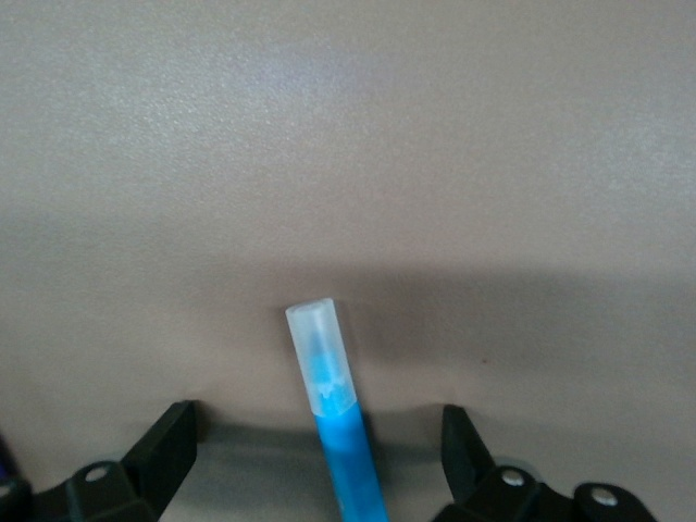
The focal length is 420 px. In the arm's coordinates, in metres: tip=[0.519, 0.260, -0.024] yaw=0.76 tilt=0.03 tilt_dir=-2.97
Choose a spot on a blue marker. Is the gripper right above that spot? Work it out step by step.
Blue marker: at (312, 321)
Spot straight below the gripper: (322, 415)
Gap right in the picture ≈ 0.000 m
Gap up in the picture ≈ 0.043 m
Picture right, in the arm's axes = (cos(yaw), sin(yaw)) = (cos(0.76), sin(0.76)) = (0.725, 0.689)
Picture up, in the arm's axes = (-sin(yaw), cos(yaw)) = (-0.689, 0.725)
Move = gap right × picture right + gap up × picture up = 0.000 × (0.725, 0.689) + 0.043 × (-0.689, 0.725) = (-0.030, 0.031) m
Goal = tip + move = (0.519, 0.260) + (-0.030, 0.031) = (0.489, 0.291) m
Length of the move = √((-0.030)² + 0.031²) = 0.043 m
Lined up (within 0.02 m)? 0.043 ≥ 0.02, so no
